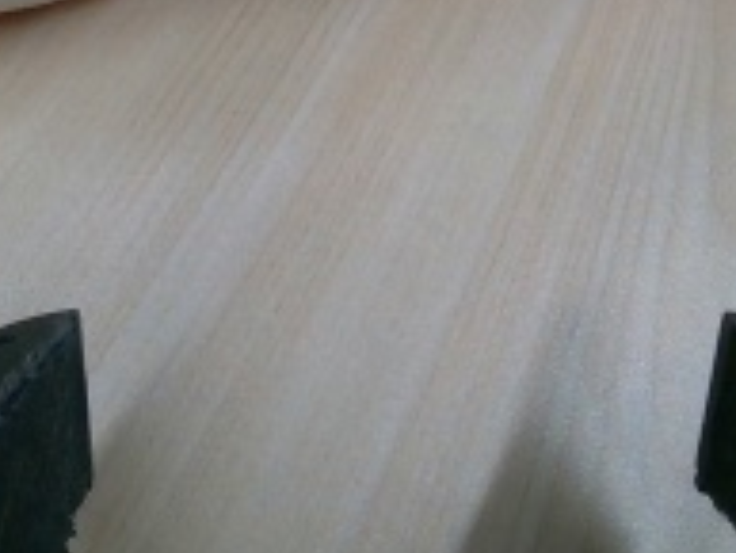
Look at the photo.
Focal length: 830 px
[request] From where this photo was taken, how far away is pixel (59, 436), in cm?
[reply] 8.1 cm
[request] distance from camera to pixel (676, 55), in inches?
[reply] 6.0 in
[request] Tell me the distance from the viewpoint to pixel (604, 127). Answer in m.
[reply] 0.143 m
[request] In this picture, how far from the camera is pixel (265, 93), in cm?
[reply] 13.6 cm
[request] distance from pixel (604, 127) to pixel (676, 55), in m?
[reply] 0.023 m
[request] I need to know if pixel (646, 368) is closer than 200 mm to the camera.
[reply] yes
